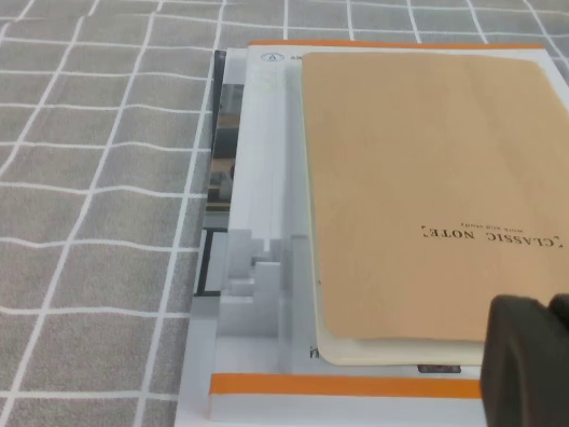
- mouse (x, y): not visible
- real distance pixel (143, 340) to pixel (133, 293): 2.7 centimeters
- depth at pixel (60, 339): 27.5 centimeters
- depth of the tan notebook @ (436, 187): 29.7 centimeters
